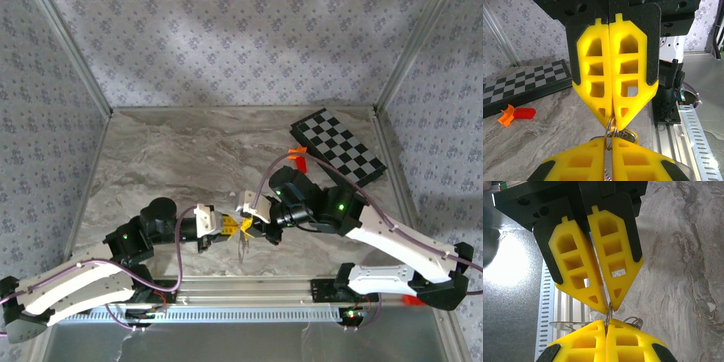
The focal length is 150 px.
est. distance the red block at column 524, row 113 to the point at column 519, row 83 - 157 mm.
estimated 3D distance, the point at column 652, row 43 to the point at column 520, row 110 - 527 mm.
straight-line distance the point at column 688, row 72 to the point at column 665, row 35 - 518 mm.
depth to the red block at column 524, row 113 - 483 mm.
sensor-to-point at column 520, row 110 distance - 492 mm.
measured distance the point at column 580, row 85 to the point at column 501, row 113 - 569 mm.
